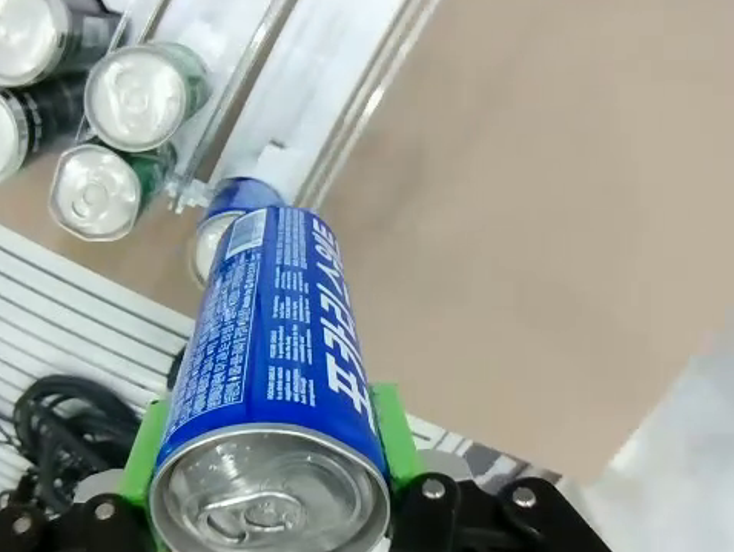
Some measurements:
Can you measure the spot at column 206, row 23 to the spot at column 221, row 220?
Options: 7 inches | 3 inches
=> 7 inches
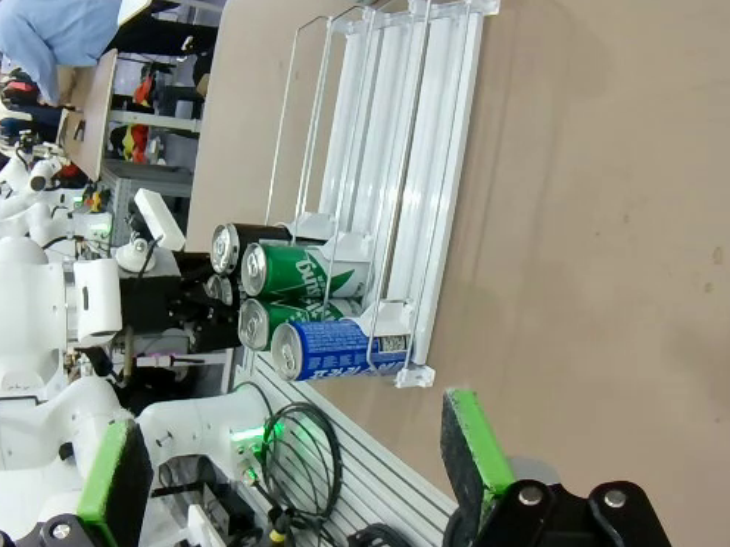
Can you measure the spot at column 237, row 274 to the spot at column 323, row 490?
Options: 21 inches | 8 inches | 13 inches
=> 21 inches
